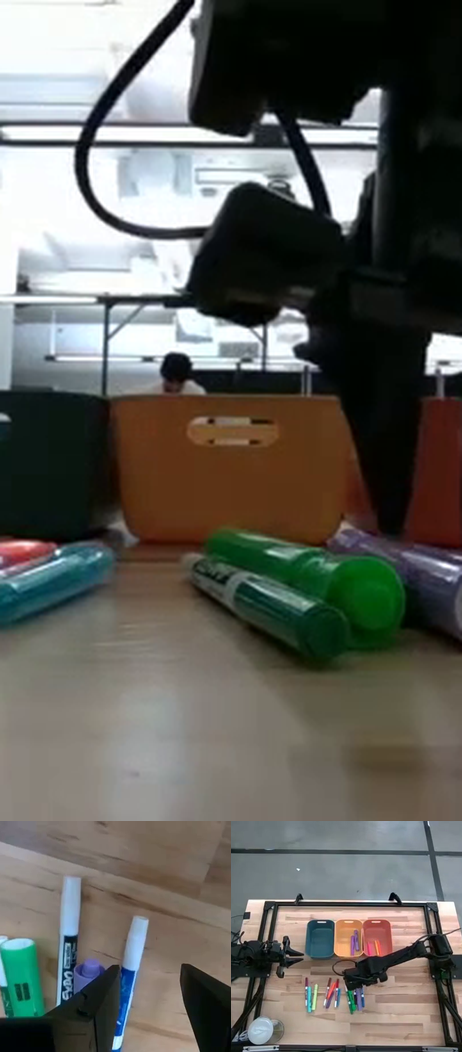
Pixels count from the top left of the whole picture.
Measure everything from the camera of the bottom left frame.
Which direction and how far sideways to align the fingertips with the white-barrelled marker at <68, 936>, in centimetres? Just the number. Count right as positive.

-4.5

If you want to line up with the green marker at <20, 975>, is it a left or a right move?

left

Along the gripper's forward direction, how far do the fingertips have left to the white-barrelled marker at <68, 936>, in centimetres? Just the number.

1.1

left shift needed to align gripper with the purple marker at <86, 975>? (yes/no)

Yes

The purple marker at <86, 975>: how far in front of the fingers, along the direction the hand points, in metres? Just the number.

0.011

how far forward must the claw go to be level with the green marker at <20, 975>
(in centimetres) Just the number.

0.8

